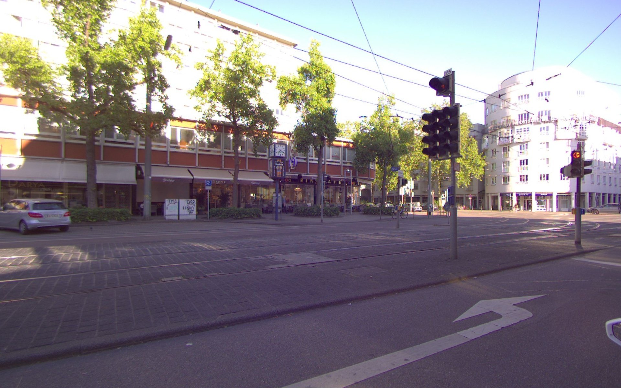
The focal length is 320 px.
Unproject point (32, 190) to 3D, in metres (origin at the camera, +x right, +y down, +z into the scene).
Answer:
(-20.71, -0.44, 23.51)

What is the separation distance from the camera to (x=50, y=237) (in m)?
12.1

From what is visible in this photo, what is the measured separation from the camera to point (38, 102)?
2144cm

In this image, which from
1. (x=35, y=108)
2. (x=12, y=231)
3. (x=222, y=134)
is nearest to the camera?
(x=12, y=231)

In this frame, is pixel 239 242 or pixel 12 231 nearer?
pixel 239 242

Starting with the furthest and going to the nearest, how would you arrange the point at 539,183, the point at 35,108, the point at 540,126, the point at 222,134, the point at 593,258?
the point at 540,126 > the point at 539,183 > the point at 222,134 > the point at 35,108 > the point at 593,258

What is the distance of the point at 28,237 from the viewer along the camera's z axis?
40.1 feet

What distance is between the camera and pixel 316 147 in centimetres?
2904

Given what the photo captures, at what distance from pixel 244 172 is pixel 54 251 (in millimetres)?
20743

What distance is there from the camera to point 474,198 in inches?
2902

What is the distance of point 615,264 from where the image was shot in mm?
7291

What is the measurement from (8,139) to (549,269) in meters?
28.9

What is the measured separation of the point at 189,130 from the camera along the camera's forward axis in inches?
1133

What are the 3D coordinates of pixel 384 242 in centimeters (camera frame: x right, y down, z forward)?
(230, 142, 1026)

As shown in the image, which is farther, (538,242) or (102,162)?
(102,162)

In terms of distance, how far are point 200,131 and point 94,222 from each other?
1203cm

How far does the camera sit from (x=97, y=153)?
23304 millimetres

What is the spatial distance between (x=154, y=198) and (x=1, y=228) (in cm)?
1216

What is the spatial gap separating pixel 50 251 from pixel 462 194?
80563 mm

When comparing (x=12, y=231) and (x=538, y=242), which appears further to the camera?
(x=12, y=231)

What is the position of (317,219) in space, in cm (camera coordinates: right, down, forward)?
(31, 161, 2326)

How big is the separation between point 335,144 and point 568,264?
2950 centimetres

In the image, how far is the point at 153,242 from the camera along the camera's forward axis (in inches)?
390
